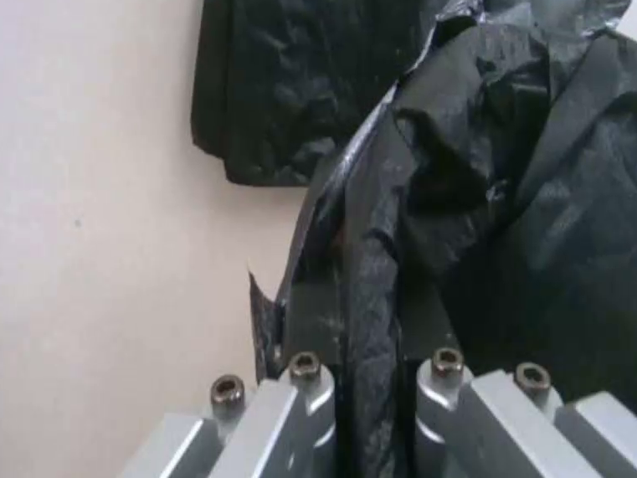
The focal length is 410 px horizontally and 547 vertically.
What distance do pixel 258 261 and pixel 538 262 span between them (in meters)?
0.374

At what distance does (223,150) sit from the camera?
1.305 ft

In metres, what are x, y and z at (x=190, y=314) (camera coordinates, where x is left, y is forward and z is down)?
(0.150, 0.480, 0.067)

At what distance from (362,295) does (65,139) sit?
390 millimetres

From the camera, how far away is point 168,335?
0.482 metres

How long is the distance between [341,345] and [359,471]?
0.077ft

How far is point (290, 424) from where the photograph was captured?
0.083m

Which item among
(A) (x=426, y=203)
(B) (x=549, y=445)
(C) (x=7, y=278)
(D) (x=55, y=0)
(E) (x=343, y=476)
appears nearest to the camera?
(B) (x=549, y=445)

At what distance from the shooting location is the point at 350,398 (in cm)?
10.1

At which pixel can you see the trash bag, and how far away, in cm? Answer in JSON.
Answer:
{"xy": [543, 186], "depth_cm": 13.2}

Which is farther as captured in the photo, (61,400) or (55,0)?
(61,400)

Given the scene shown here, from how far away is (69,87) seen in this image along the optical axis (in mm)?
377

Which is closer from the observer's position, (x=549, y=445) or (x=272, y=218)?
(x=549, y=445)

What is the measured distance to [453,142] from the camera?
119mm

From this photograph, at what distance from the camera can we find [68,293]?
1.436ft

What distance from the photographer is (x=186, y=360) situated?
1.636ft

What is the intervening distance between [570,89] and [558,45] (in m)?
0.011

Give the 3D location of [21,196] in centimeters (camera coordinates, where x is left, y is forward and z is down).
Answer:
(28.9, 39.7, -3.1)
